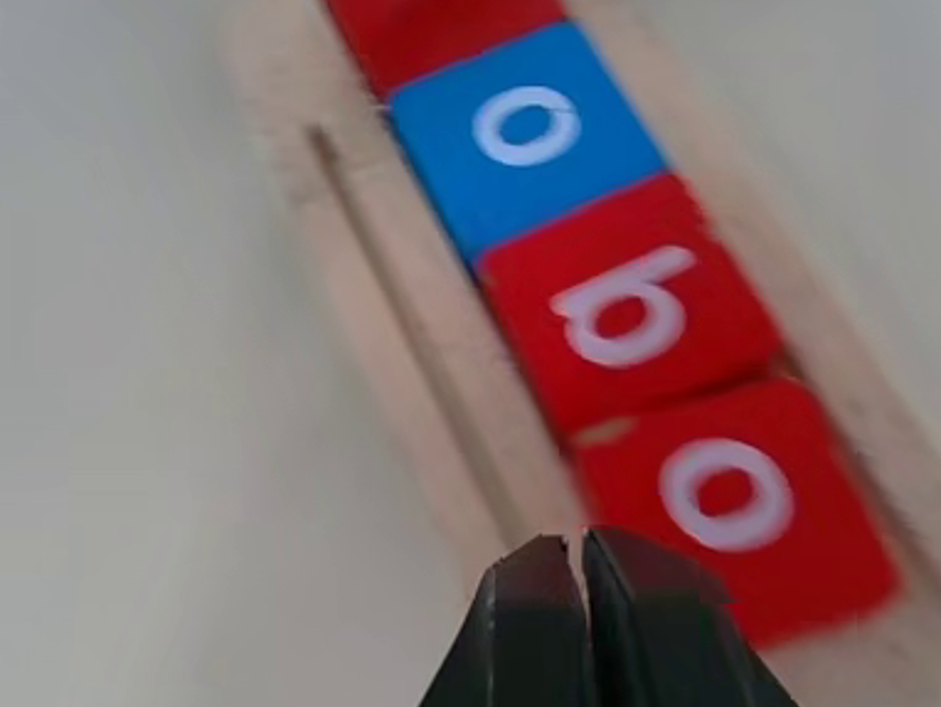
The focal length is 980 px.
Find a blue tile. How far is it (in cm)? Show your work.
Pixel: (523, 134)
Edge pixels: (423, 182), (616, 88)
Size in the image = sqrt((616 - 423)^2 + (182 - 88)^2) = 215 px
True size: about 3.2 cm
Depth = focal length * true size / size in the image = 980 * 3.2 / 215 = 14.6 cm
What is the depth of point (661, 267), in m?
0.129
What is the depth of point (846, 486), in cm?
11.6
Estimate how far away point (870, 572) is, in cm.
11.2
